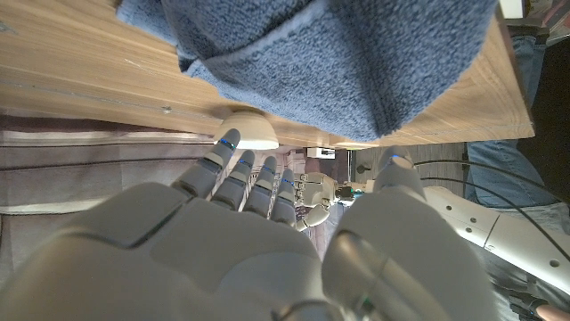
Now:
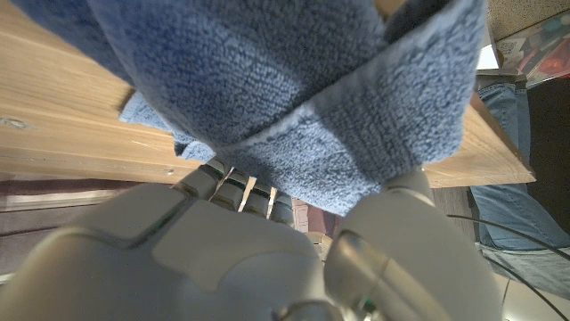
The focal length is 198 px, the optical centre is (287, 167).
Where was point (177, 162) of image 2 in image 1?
[175, 96]
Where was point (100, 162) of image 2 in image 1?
[94, 93]
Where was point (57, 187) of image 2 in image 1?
[52, 126]
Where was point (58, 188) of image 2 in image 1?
[53, 127]
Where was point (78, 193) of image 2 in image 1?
[75, 133]
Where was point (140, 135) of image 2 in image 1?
[134, 50]
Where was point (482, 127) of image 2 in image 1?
[498, 50]
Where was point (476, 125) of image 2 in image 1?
[494, 45]
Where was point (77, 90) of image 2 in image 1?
out of view
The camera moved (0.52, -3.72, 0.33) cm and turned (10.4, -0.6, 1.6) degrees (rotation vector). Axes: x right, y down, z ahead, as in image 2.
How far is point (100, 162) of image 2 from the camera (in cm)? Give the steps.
Same point in image 1: (94, 93)
Lens distortion: small, but non-square pixels can throw off triangulation
Depth by eye ≈ 36.1 cm
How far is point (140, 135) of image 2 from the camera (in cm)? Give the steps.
Same point in image 1: (134, 50)
Lens distortion: small, but non-square pixels can throw off triangulation
Depth by eye ≈ 22.6 cm
